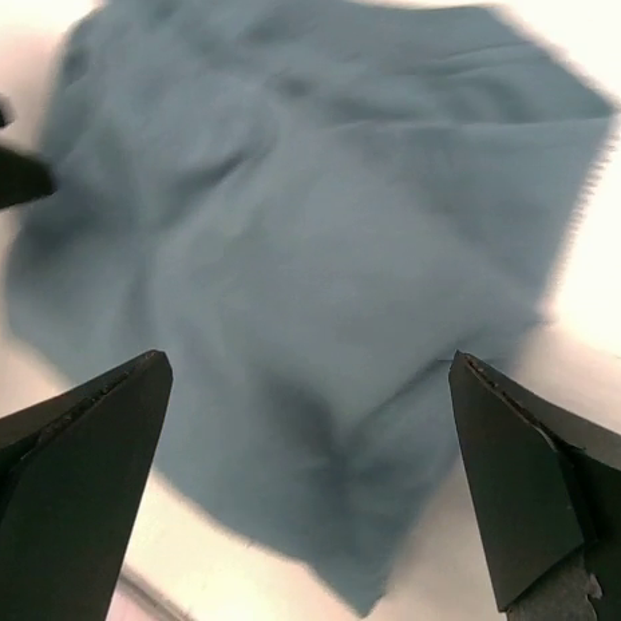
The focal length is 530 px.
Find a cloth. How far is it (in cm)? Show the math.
Location: (320, 189)
Endpoints: (166, 421), (398, 9)
Span in pixels = √((398 − 166)² + (421 − 9)²) = 473 px
True span ≈ 24.2 cm
Distance = focal length × true span / span in pixels = 530 × 24.2 / 473 = 27.1 cm
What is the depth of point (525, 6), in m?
0.21
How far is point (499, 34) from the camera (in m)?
0.22
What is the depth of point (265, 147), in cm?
26.0
